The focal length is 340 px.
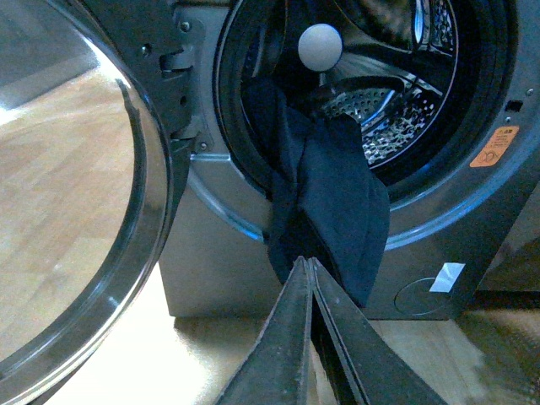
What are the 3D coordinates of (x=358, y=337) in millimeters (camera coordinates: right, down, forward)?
(18, 26, 67)

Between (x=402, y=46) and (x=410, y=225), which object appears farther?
(x=402, y=46)

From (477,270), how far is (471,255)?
0.148 ft

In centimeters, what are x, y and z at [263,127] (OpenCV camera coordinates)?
(-0.9, -12.0, 50.9)

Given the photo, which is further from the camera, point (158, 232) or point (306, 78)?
point (306, 78)

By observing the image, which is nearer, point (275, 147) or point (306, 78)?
point (275, 147)

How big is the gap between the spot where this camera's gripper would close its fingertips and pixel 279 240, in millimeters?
423

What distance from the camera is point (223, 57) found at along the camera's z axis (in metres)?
0.401

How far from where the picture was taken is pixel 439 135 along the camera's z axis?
1.654 ft

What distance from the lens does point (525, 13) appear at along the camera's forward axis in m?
0.372

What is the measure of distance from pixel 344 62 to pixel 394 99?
0.166 metres

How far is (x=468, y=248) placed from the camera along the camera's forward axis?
57.2 centimetres

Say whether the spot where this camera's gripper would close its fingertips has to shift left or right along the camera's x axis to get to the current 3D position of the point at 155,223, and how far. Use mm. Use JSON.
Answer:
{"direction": "left", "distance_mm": 124}

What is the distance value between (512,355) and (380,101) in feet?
2.093

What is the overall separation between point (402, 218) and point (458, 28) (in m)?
0.274

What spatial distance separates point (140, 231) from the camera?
13.64 inches

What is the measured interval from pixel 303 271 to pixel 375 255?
44.7 cm

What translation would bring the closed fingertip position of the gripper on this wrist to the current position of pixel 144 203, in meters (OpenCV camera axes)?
(-0.138, -0.022, 0.240)

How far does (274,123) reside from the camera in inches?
19.74

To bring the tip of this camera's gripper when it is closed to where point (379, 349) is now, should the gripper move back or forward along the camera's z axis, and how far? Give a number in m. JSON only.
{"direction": "back", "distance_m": 0.037}

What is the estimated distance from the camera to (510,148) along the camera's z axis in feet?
1.539

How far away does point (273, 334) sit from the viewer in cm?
6.7

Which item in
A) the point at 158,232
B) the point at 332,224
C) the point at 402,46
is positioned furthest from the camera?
the point at 402,46

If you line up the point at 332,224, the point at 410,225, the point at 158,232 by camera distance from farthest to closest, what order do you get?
the point at 410,225, the point at 332,224, the point at 158,232

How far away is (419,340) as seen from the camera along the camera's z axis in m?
0.678

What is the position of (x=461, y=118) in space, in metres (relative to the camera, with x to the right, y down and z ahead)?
(0.267, -0.123, 0.464)

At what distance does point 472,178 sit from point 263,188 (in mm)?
312
